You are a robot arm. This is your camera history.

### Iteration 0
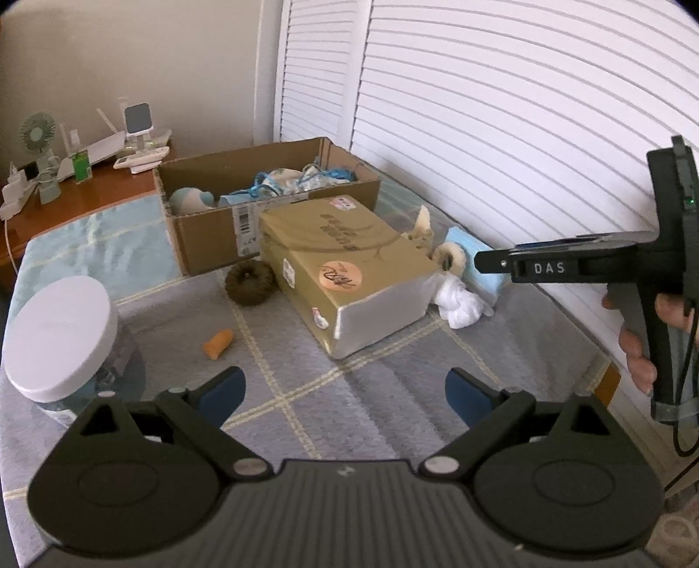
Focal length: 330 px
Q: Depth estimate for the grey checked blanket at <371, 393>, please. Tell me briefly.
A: Its depth is about 22.5 cm.
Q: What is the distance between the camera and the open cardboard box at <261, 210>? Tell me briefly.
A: 28.3 cm, roughly.
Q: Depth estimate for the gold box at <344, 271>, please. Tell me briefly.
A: About 22.5 cm.

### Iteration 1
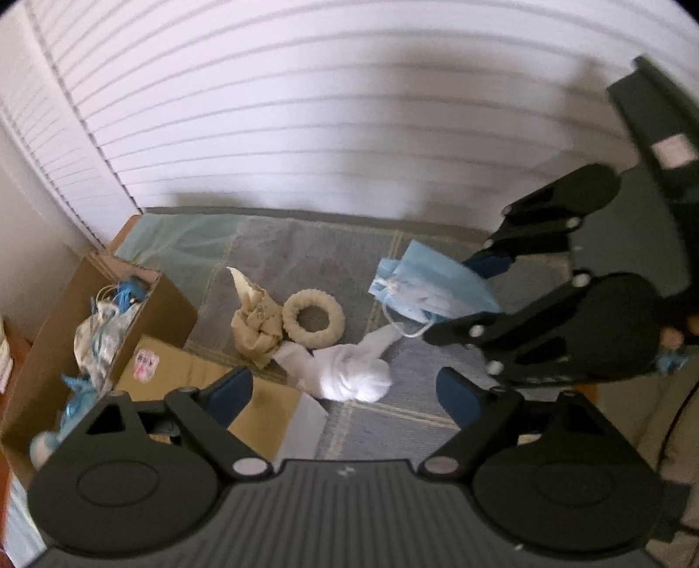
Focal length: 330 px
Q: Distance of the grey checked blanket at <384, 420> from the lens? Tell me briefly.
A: 19.8 cm.
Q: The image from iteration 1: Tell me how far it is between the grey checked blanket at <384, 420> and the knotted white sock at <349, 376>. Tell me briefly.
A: Just about 4.4 cm.
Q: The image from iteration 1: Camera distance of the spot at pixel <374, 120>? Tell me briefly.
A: Its depth is about 22.0 cm.
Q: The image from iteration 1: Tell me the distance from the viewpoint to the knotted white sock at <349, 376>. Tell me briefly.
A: Estimated at 18.2 cm.
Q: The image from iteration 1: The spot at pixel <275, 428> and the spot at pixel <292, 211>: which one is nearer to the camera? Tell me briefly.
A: The spot at pixel <275, 428>, I think.
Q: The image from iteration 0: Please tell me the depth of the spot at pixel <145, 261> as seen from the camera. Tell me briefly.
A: Roughly 29.8 cm from the viewpoint.
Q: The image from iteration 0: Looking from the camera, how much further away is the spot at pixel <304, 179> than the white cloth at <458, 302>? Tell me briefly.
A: It's 7.1 cm farther away.
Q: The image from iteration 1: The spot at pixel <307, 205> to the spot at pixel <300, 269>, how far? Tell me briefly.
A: That's roughly 9.0 cm.
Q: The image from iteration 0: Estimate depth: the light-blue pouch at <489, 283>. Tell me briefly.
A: Approximately 28.7 cm.
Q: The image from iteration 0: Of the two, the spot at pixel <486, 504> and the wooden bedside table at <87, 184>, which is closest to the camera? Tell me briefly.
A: The spot at pixel <486, 504> is nearer the lens.
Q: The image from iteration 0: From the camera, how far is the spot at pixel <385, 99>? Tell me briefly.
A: About 47.1 cm.
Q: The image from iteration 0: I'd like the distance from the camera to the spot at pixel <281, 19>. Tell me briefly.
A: 67.0 cm from the camera.
